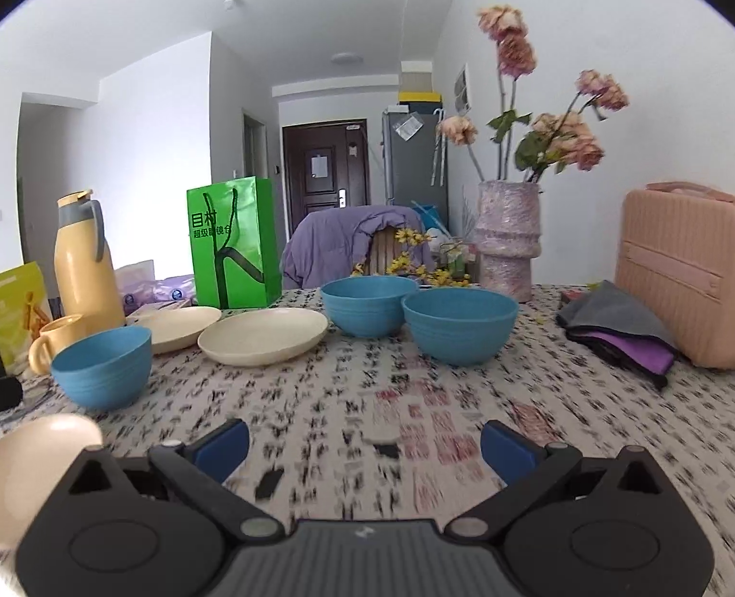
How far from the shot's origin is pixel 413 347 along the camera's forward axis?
1.647ft

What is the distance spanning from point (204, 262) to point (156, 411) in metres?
0.450

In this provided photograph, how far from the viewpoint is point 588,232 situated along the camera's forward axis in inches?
36.49

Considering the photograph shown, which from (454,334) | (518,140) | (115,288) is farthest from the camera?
(518,140)

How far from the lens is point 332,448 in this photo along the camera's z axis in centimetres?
29.2

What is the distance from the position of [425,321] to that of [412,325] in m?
0.030

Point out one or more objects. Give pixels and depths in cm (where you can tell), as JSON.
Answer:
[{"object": "pink hard case", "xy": [686, 280]}, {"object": "lone blue bowl", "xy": [101, 366], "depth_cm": 30.5}]

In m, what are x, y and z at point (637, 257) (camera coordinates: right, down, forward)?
(0.480, -0.088, 0.502)

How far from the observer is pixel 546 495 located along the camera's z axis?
0.200 ft

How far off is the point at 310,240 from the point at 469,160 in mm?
1580

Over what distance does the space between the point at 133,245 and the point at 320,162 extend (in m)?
2.960

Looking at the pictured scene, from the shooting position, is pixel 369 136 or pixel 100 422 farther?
pixel 369 136

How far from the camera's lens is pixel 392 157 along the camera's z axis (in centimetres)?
318.6

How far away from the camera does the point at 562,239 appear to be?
1.108 m

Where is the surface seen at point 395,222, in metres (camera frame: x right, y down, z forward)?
(0.107, -0.292, 1.356)

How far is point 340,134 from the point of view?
4.831 metres

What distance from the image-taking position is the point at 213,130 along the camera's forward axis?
275.0 centimetres

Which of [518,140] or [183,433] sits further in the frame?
[518,140]
